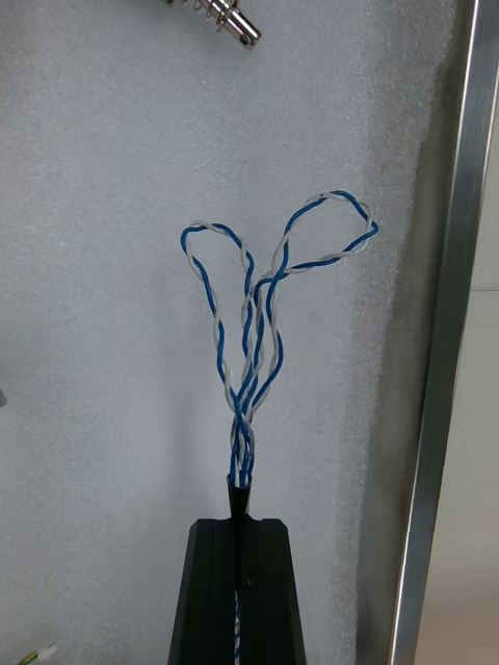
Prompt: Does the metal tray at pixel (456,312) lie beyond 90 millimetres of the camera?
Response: yes

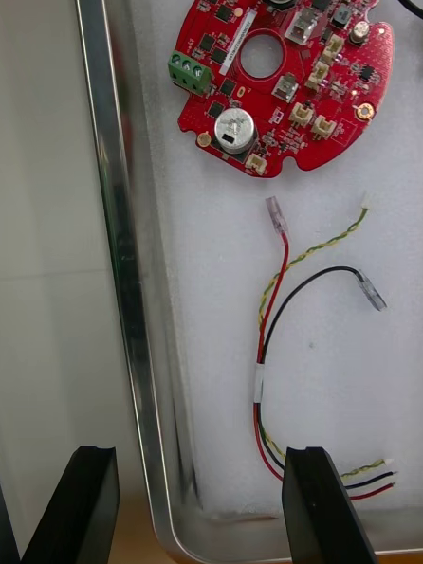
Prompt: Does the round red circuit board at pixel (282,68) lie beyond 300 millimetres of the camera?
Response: no

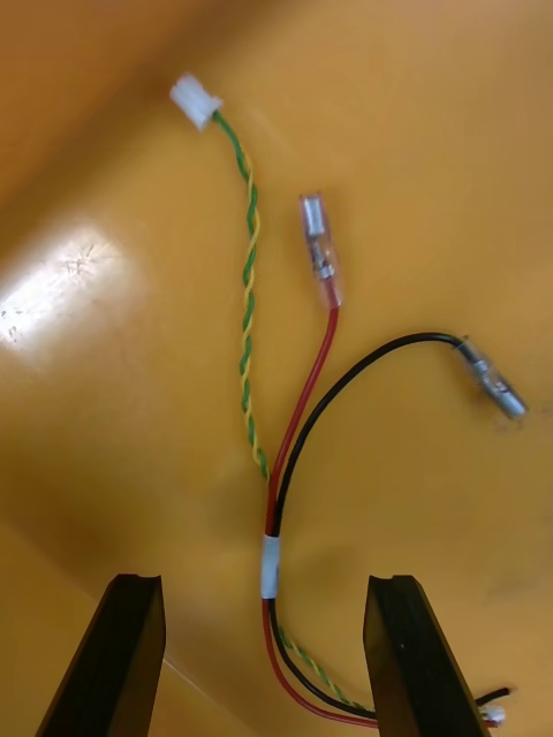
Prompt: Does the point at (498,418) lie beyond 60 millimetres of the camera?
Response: yes

